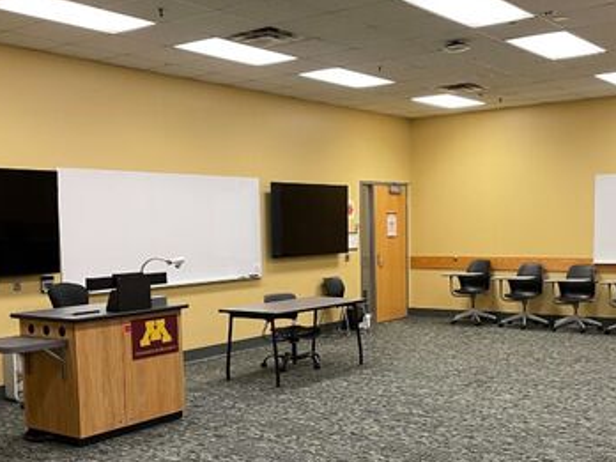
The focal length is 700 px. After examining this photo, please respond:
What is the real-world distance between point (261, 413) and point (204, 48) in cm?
346

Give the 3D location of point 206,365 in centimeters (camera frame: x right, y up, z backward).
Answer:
(-111, -148, -770)

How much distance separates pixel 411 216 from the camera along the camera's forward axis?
11566mm

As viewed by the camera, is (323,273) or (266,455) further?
(323,273)

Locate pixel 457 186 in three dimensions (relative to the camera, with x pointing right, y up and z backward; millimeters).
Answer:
(2379, 700, -11016)

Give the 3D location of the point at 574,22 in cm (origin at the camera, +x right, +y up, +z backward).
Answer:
(229, 179, -595)

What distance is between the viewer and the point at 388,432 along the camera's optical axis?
195 inches

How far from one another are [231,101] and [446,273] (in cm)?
446

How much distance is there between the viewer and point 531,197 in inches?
405

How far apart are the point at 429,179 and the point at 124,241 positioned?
221 inches

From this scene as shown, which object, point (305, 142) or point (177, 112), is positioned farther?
point (305, 142)

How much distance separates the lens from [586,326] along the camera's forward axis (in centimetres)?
937

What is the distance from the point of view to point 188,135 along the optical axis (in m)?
8.04

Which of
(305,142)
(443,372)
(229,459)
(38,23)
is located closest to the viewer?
(229,459)

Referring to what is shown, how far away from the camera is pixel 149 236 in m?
7.62

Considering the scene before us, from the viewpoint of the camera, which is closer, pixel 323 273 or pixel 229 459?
pixel 229 459

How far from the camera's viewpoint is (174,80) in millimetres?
7915

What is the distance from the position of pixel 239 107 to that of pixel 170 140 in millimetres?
1178

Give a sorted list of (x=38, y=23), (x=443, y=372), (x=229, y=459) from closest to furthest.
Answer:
(x=229, y=459), (x=38, y=23), (x=443, y=372)

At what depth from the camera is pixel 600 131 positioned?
31.6ft

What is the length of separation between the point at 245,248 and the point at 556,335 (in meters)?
4.23

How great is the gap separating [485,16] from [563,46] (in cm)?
148

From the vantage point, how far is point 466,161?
10.9 meters
